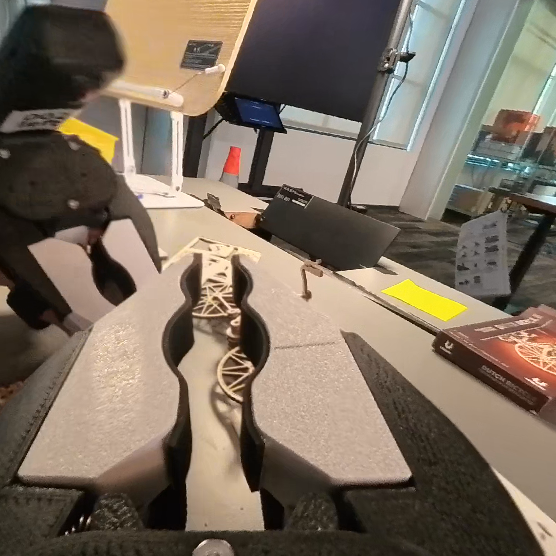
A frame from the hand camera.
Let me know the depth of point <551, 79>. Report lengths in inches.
224.6 inches
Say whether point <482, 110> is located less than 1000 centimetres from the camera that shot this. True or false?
true
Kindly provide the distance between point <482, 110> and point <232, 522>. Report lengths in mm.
5725 millimetres
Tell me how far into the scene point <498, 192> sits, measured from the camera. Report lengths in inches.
211.4 inches
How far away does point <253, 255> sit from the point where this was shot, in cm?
51.0 centimetres
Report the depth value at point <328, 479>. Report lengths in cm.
6.4 centimetres
